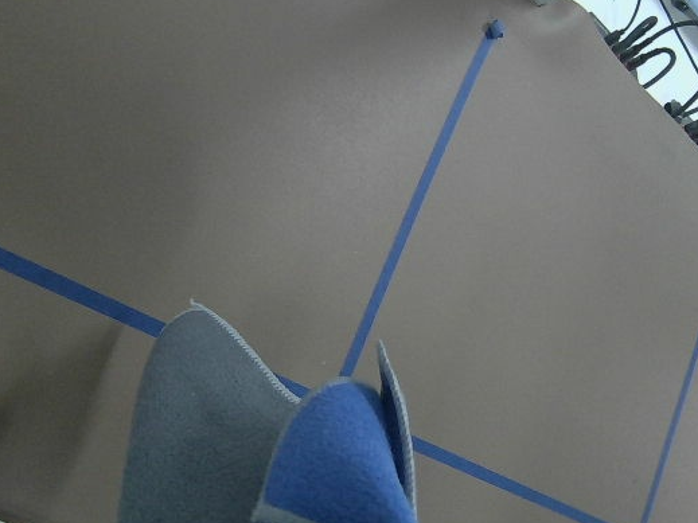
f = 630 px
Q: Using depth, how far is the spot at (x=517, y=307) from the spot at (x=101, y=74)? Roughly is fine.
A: Looks like 36 cm.
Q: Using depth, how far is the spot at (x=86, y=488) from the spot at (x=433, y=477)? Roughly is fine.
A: Looks like 26 cm.
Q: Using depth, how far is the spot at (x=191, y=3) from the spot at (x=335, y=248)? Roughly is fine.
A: Looks like 18 cm.
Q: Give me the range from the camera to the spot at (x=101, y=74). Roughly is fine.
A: I'd estimate 36 cm.
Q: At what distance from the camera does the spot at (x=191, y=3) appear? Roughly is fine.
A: About 38 cm from the camera.
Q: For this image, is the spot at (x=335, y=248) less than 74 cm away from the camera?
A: Yes.
